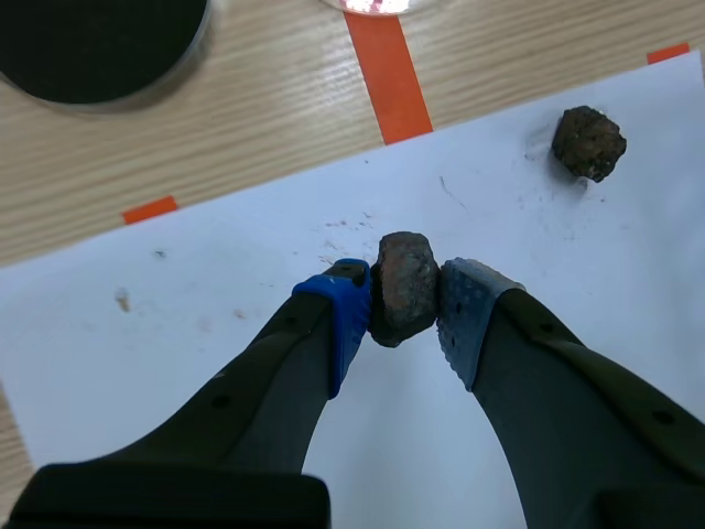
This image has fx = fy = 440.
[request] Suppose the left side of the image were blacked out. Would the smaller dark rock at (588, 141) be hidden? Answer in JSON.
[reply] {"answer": "no"}
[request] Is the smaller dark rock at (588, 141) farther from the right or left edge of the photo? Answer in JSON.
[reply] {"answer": "left"}
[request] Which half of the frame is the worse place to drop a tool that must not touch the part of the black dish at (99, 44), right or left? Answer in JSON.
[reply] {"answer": "left"}
